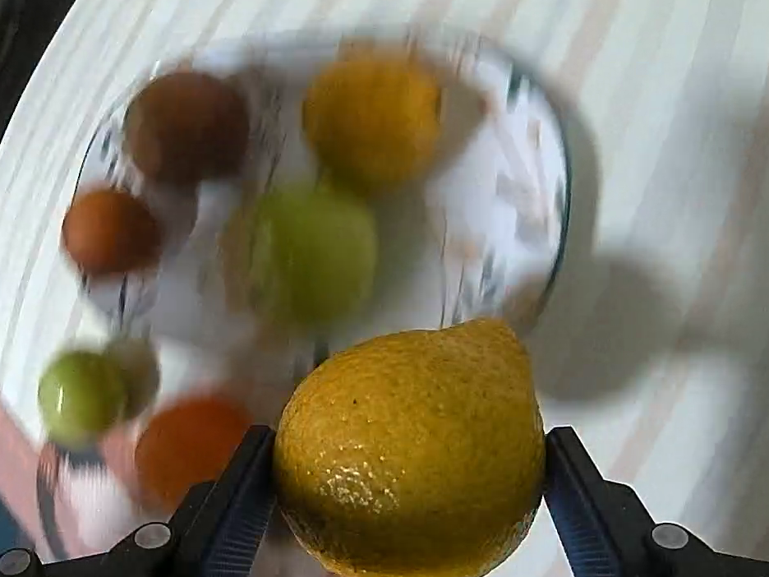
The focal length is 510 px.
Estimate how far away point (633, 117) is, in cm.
19.7
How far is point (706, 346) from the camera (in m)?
0.182
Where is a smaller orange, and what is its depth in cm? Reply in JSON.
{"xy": [191, 437], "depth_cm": 19.5}
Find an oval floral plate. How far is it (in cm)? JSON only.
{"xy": [474, 233], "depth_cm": 20.4}
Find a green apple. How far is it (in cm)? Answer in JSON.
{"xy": [310, 237], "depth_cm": 17.9}
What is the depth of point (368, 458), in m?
0.086
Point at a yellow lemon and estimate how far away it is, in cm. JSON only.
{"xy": [410, 445], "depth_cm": 8.5}
